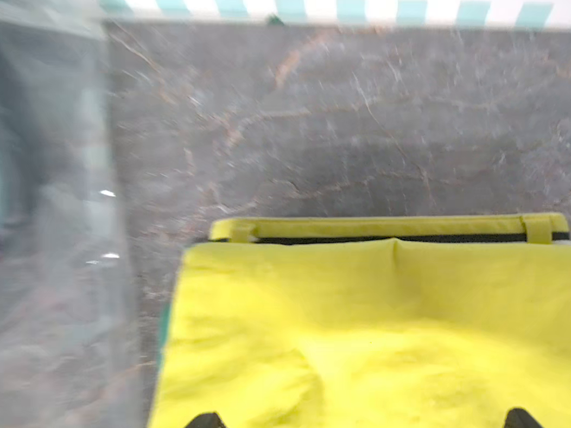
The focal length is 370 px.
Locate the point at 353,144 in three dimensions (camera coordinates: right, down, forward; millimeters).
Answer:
(60, -56, 313)

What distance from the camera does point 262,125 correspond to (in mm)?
334

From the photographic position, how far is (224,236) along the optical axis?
0.639ft

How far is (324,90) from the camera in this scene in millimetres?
334

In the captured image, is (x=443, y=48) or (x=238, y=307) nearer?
(x=238, y=307)

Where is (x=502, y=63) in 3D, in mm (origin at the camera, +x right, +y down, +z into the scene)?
(200, -131, 311)

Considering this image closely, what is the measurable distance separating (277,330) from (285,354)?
1.1cm

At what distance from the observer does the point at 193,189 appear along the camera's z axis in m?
0.33

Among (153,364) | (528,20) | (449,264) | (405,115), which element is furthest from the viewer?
(528,20)

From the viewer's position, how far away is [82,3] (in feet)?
1.31

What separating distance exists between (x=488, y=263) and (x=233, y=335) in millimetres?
122

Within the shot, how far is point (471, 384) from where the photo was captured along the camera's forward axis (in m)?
0.15

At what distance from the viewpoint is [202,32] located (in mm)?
377

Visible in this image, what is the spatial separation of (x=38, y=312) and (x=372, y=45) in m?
0.34

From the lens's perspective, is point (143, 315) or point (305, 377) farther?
point (143, 315)

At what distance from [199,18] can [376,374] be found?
14.09 inches

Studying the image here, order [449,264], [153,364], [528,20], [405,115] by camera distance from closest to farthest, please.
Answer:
[449,264], [153,364], [405,115], [528,20]

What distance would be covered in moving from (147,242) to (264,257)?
0.17 meters

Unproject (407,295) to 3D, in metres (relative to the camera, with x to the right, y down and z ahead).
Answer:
(0.058, 0.036, 0.163)

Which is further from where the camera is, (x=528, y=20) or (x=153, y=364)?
(x=528, y=20)

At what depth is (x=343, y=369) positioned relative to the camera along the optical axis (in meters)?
0.17

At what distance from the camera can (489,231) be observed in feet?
0.56

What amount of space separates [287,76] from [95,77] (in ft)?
0.56
